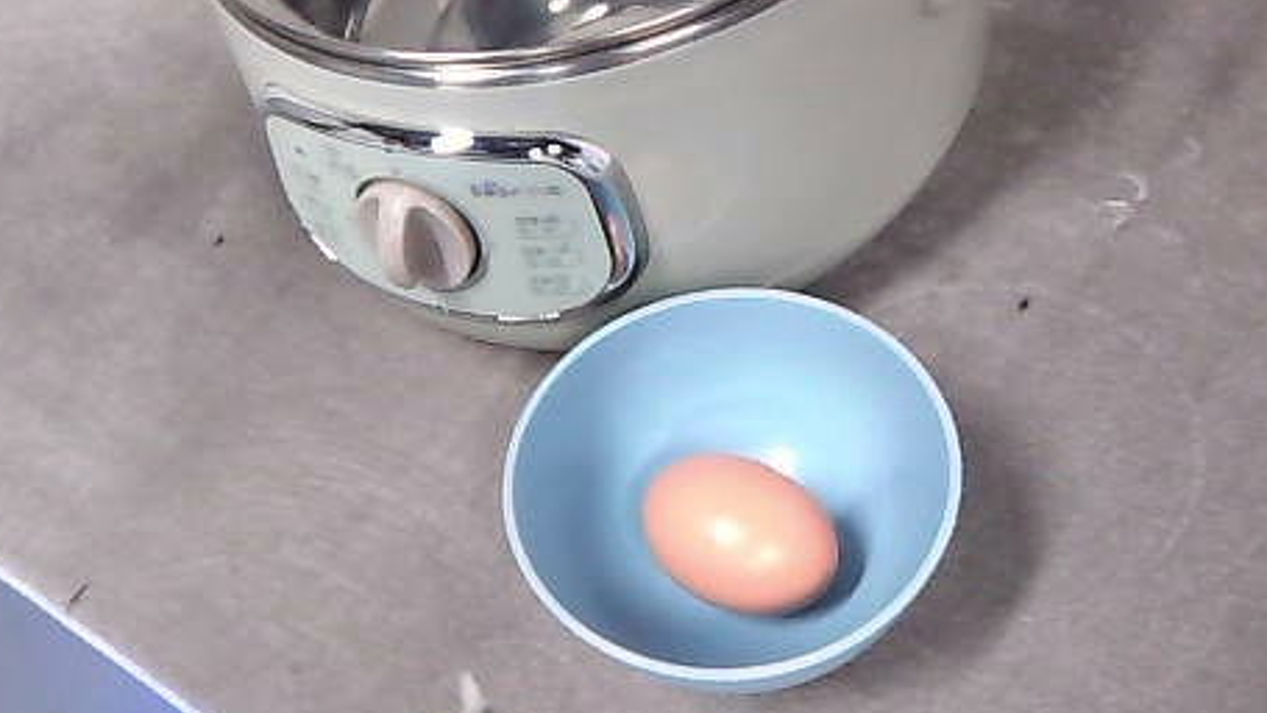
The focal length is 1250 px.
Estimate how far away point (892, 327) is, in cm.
40.8
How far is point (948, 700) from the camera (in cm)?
34.7
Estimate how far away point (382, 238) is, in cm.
36.0
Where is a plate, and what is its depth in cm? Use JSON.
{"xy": [575, 497], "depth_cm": 37.5}
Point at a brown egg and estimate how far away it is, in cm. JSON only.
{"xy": [742, 536], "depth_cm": 34.6}
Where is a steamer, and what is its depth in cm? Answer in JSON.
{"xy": [672, 107], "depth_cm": 31.9}
